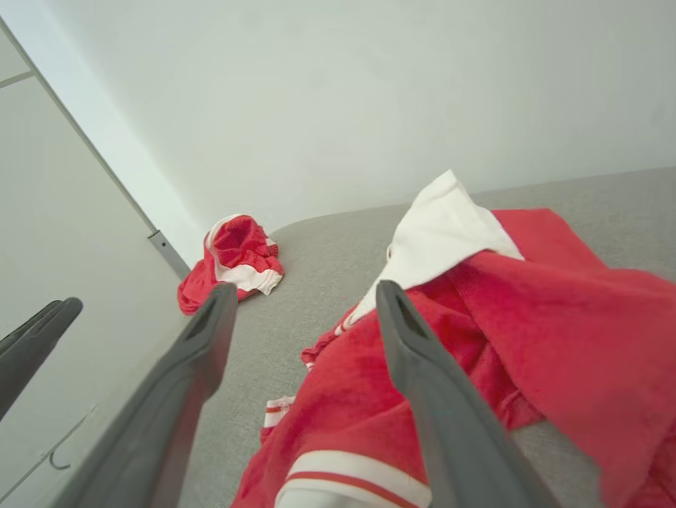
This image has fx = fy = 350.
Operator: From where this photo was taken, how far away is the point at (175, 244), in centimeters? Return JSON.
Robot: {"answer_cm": 117.5}
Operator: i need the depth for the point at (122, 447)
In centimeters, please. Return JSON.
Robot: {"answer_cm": 5.6}
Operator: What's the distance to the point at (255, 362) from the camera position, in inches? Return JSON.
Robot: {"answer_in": 12.6}
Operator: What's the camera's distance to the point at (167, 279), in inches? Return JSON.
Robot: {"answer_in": 44.0}
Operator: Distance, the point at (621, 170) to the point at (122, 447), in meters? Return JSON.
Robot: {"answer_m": 0.596}
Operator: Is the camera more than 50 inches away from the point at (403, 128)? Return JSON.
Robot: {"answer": false}
